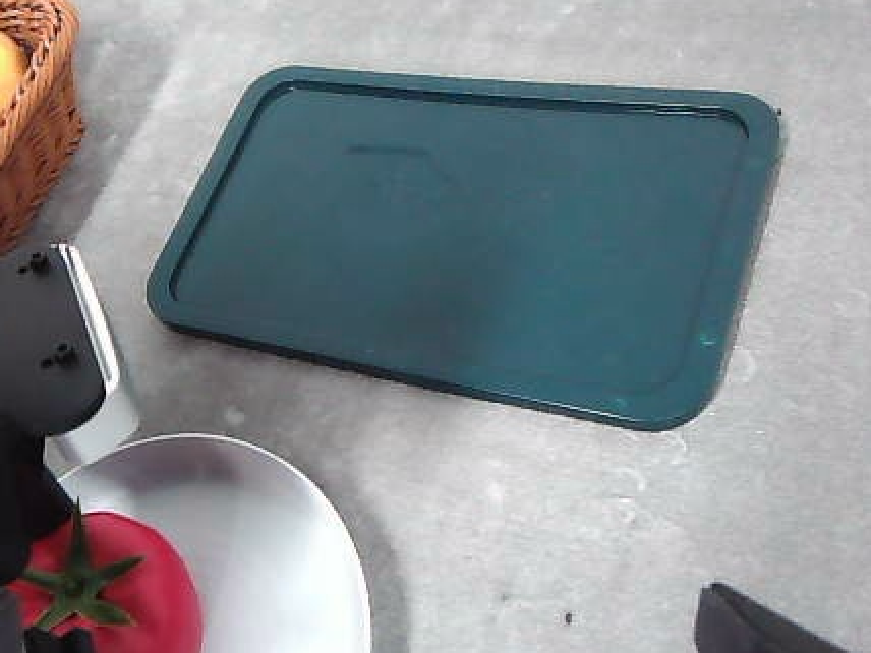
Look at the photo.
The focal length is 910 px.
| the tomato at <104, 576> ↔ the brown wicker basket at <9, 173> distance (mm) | 257 |
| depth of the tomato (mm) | 305 |
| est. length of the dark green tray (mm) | 262 |
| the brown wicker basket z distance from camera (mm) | 470 |
